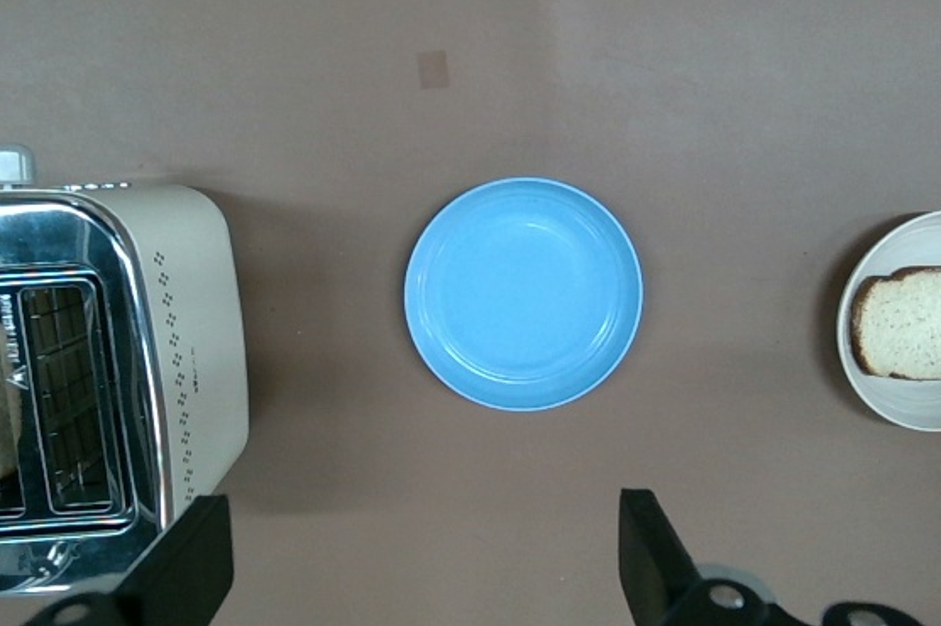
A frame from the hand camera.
If a vertical line through the gripper splits the frame and I delete the piece holding the toaster, is it the left or right piece that gets deleted?
left
Pushed sideways the long way to the frame's border, which border does the toaster hit, right or left?
right
